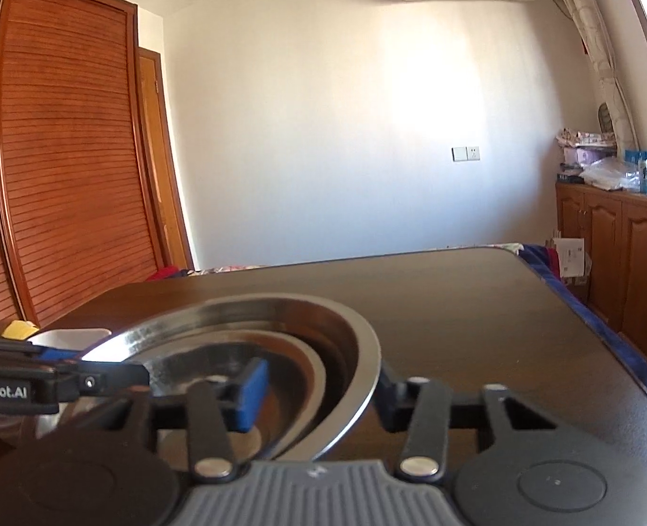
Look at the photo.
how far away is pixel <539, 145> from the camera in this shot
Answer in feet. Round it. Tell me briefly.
About 6 feet from the camera.

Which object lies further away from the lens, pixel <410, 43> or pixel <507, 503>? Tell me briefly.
Pixel <410, 43>, by depth.

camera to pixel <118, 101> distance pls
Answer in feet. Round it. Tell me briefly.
It's about 4 feet away.

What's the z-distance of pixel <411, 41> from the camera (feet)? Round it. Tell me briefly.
I'd say 6 feet.

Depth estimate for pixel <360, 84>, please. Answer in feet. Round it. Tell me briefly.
Its depth is about 6 feet.

